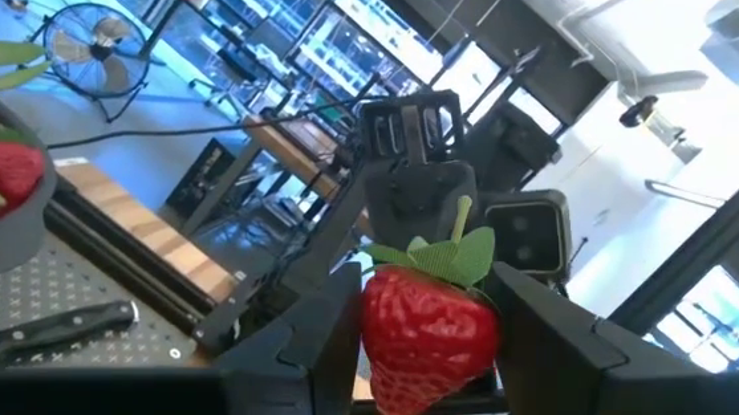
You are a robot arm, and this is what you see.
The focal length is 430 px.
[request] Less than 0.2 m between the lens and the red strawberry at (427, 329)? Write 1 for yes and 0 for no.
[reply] 1
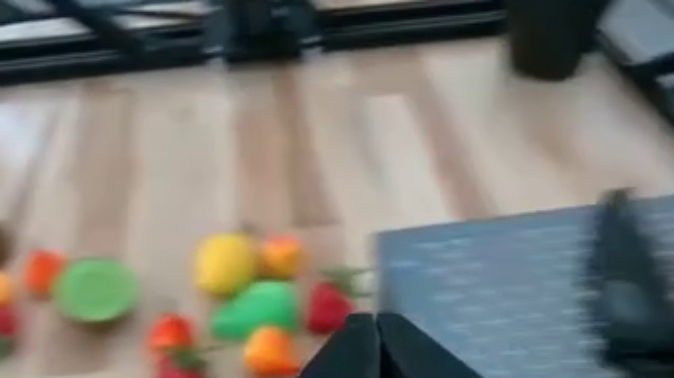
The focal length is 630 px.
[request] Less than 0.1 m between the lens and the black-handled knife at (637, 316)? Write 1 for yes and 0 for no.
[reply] 0
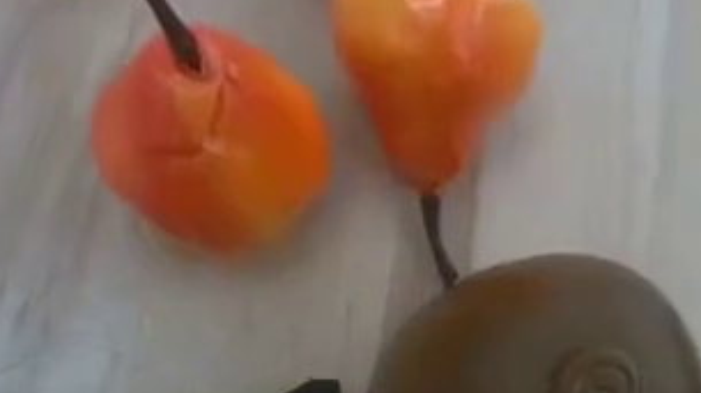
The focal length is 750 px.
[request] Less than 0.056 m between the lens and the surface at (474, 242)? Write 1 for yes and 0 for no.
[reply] 0
